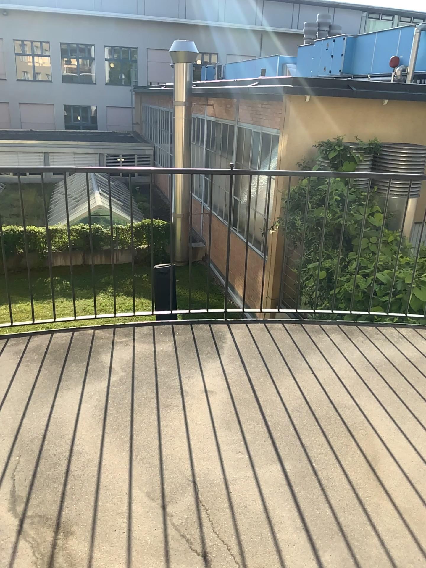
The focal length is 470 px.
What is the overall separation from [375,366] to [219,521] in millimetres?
1442

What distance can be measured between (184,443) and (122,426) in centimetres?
31

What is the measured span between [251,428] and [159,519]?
2.11ft

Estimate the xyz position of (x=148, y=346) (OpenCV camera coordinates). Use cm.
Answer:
(-40, 39, 291)

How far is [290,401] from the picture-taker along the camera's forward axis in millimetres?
2422

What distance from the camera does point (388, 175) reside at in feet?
10.0

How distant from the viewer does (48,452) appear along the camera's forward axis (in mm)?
2006

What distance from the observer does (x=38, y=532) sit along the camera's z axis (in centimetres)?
165

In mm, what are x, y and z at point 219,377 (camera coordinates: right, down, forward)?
(32, 524, 2615)

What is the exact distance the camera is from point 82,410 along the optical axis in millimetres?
2273

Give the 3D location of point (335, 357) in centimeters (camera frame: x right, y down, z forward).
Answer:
(73, 45, 286)

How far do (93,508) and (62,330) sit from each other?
146 centimetres

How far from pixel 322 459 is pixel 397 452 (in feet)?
1.16

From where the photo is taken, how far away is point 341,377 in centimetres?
264

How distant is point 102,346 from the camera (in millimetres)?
2867

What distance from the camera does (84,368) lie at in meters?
2.62

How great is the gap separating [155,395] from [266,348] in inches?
32.7

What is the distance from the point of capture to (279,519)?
5.73 ft
